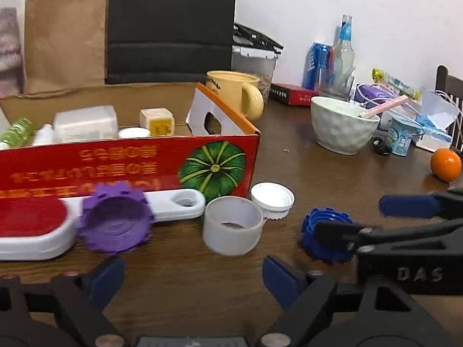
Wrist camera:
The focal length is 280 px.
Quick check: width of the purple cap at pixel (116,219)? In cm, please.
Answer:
5.1 cm
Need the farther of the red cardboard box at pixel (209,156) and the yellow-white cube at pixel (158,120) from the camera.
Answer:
The yellow-white cube
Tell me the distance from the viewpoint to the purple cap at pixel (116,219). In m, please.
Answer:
0.193 m
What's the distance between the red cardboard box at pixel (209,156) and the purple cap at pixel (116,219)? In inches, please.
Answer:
3.6 in
